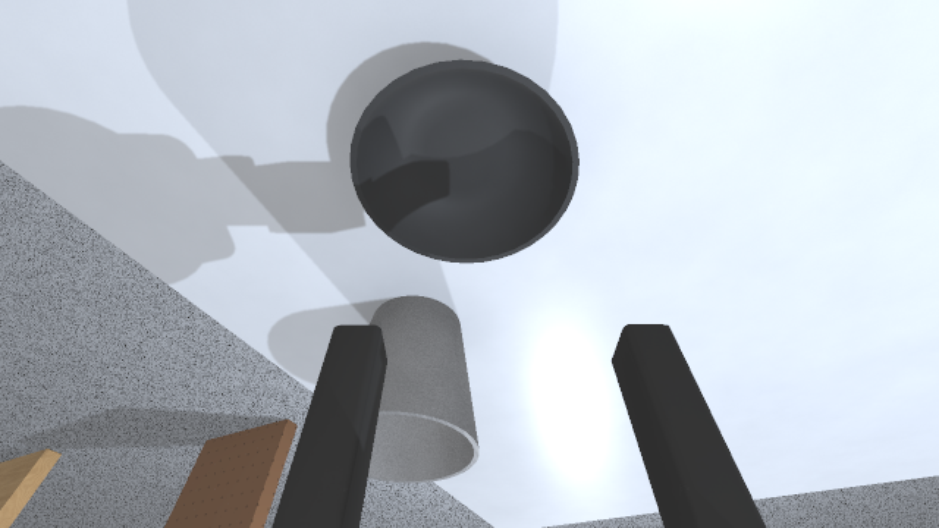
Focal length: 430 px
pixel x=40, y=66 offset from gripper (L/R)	Left 8.0 inches
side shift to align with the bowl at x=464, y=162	Left 0.4 inches
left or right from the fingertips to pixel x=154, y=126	Left
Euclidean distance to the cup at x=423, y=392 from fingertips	4.6 inches
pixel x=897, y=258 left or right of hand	Right
